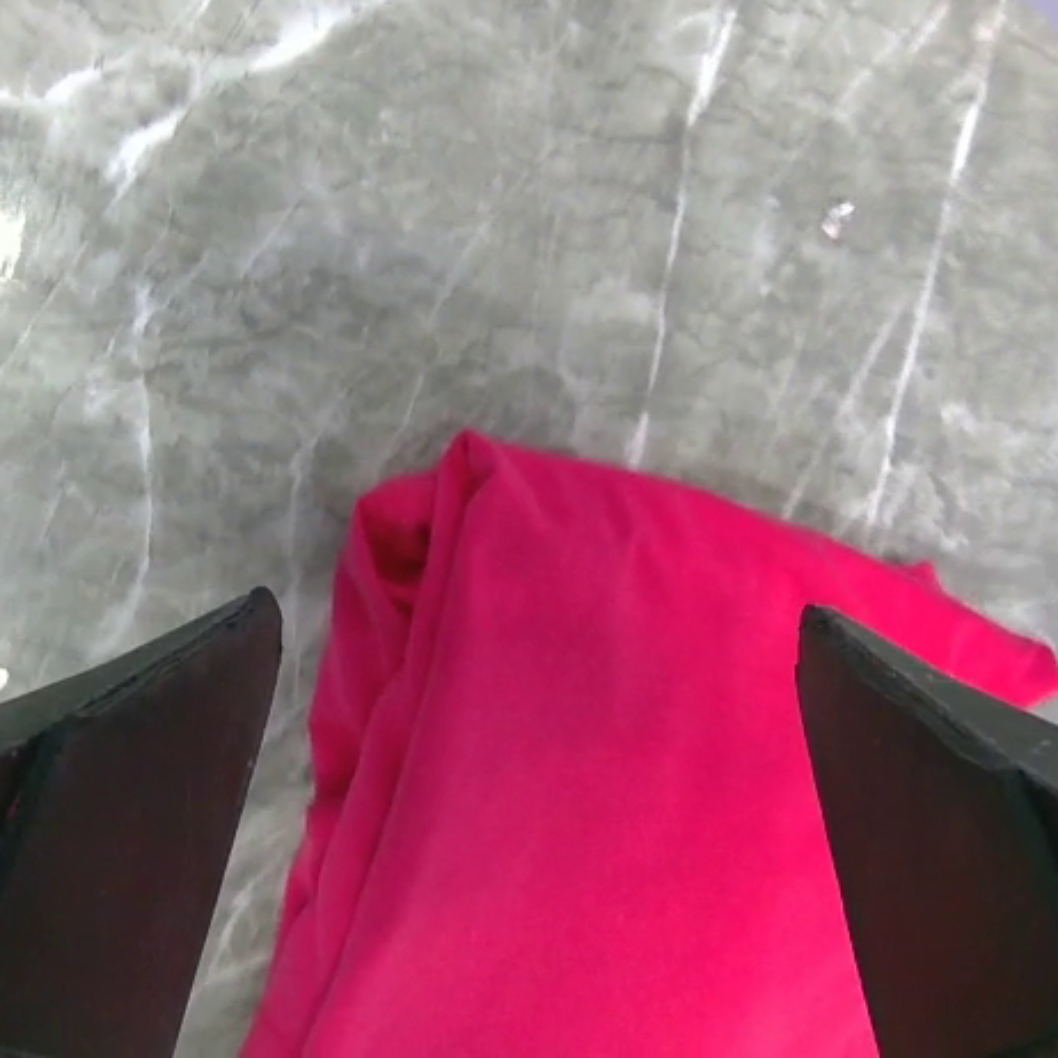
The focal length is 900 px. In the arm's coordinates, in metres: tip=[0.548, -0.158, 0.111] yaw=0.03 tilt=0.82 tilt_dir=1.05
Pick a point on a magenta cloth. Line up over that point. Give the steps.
Magenta cloth: at (562, 857)
Spot straight below the gripper: (397, 531)
Offset right in the picture ~ 0.042 m
Offset up in the picture ~ -0.096 m
Picture right, in the arm's axes = (cos(yaw), sin(yaw)) = (cos(0.03), sin(0.03)) = (1.000, 0.030)
Picture up, in the arm's axes = (-sin(yaw), cos(yaw)) = (-0.030, 1.000)
Move = offset right * picture right + offset up * picture up = 0.042 * (1.000, 0.030) + (-0.096) * (-0.030, 1.000) = (0.045, -0.095) m
New position = tip + move = (0.548, -0.158) + (0.045, -0.095) = (0.593, -0.253) m
Length of the move = sqrt(0.045**2 + (-0.095)**2) = 0.105 m
Lined up before the move (within 0.02 m)? 0.105 >= 0.02, so no
